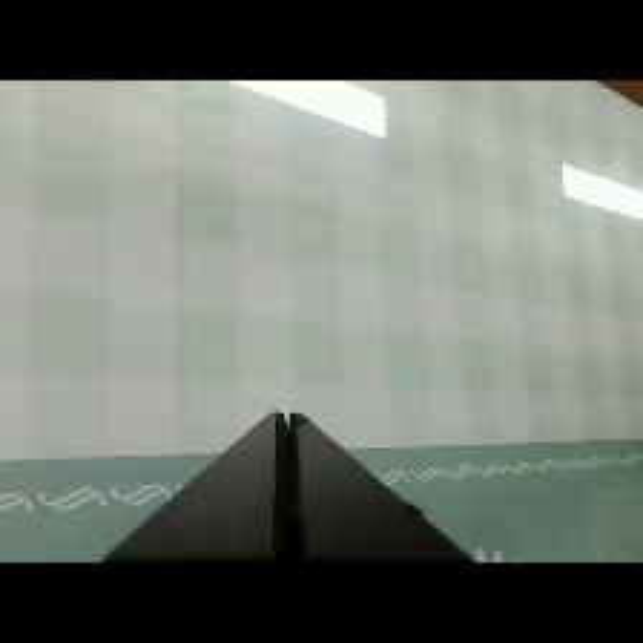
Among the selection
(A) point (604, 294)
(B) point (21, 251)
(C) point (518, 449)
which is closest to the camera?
(B) point (21, 251)

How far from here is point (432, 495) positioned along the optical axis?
45.6 centimetres

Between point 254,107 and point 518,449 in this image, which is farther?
point 518,449

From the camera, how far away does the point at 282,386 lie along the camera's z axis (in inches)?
15.81

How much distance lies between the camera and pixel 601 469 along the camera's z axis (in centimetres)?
58.1

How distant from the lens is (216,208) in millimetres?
396

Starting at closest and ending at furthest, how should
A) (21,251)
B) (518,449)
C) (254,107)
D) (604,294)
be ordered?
(21,251), (254,107), (518,449), (604,294)

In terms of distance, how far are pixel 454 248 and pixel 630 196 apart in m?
0.297

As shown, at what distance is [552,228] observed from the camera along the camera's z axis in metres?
0.607

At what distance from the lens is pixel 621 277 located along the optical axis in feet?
2.180

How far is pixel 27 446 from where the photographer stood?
310 mm

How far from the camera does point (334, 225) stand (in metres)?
0.449

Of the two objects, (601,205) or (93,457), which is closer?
(93,457)

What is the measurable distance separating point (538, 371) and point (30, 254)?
398 millimetres

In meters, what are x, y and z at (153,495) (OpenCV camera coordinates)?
(-0.072, 0.081, 0.342)

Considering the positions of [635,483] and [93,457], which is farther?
[635,483]

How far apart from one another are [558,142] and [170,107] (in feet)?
1.317

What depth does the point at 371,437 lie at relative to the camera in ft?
1.425

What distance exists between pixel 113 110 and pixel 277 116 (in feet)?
0.362

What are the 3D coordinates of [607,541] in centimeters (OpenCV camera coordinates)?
(25.2, 17.1, 56.5)

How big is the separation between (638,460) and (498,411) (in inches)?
7.81

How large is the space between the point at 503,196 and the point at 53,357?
396 millimetres

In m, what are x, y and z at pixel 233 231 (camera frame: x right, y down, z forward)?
(-0.038, -0.059, 0.400)
